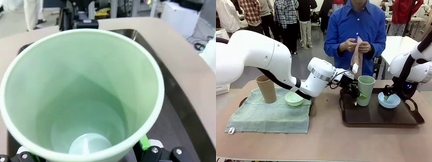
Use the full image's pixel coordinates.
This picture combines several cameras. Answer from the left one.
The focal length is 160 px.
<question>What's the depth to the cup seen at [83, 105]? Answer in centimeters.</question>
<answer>about 15.6 centimeters</answer>
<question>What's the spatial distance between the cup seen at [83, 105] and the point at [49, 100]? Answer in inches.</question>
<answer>about 1.5 inches</answer>
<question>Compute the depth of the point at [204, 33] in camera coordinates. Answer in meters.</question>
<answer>about 2.247 meters</answer>
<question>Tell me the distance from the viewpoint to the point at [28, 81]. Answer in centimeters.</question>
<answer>about 10.2 centimeters</answer>
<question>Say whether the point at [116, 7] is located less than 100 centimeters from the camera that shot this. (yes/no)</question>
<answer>no</answer>
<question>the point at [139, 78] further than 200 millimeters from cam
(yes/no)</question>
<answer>no</answer>
